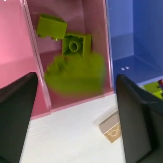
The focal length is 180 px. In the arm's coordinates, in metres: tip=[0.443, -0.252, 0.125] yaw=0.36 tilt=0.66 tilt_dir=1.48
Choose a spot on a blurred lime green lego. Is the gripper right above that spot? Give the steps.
Blurred lime green lego: pixel (74, 73)
Where the gripper would land: (52, 47)
Error right in the image ≈ 0.015 m
Error up in the image ≈ -0.020 m
Image right, in the arm's axes = (cos(yaw), sin(yaw)) = (cos(0.36), sin(0.36)) = (0.936, 0.352)
Image up, in the arm's axes = (-sin(yaw), cos(yaw)) = (-0.352, 0.936)
Move = error right × image right + error up × image up = 0.015 × (0.936, 0.352) + (-0.020) × (-0.352, 0.936) = (0.021, -0.013) m
Goal = tip + move = (0.443, -0.252) + (0.021, -0.013) = (0.464, -0.265) m
Length of the move = √(0.021² + (-0.013)²) = 0.025 m
Lined up (within 0.02 m)? 0.025 ≥ 0.02, so no
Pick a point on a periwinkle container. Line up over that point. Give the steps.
Periwinkle container: pixel (137, 4)
Where the gripper would land: (52, 47)
Error right in the image ≈ 0.116 m
Error up in the image ≈ 0.055 m
Image right, in the arm's axes = (cos(yaw), sin(yaw)) = (cos(0.36), sin(0.36)) = (0.936, 0.352)
Image up, in the arm's axes = (-sin(yaw), cos(yaw)) = (-0.352, 0.936)
Move = error right × image right + error up × image up = 0.116 × (0.936, 0.352) + 0.055 × (-0.352, 0.936) = (0.089, 0.092) m
Goal = tip + move = (0.443, -0.252) + (0.089, 0.092) = (0.532, -0.160) m
Length of the move = √(0.089² + 0.092²) = 0.128 m
Already lined up (within 0.02 m)? 0.128 ≥ 0.02, so no
